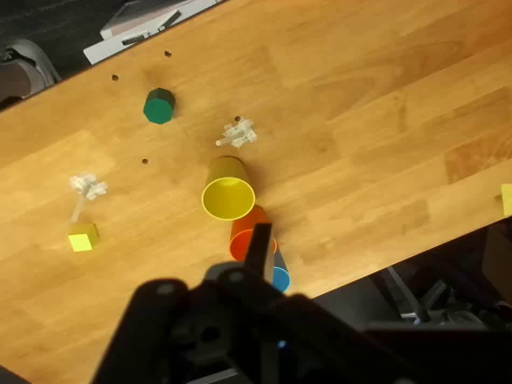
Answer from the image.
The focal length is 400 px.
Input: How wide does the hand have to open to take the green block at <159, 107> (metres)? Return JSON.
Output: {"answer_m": 0.036}
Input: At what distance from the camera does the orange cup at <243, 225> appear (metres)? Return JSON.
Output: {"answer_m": 0.633}
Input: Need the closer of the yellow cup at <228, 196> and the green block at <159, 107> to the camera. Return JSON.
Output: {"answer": "green block"}
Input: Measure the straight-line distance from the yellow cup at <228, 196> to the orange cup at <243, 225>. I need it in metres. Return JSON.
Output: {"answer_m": 0.051}
